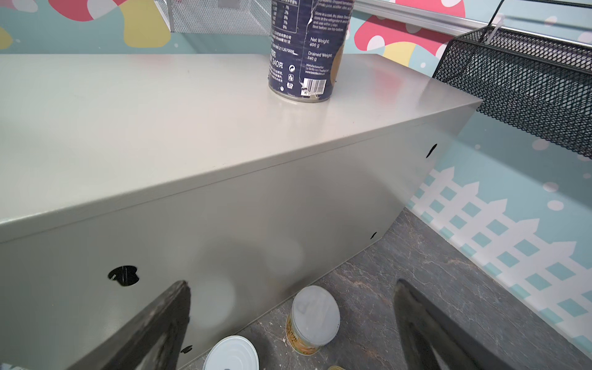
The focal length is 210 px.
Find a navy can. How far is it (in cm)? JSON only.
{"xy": [309, 23], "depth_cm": 17.0}
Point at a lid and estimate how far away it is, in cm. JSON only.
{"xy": [315, 310], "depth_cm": 32.6}
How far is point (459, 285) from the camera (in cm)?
48.1
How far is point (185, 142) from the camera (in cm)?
13.7
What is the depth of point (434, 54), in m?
0.508
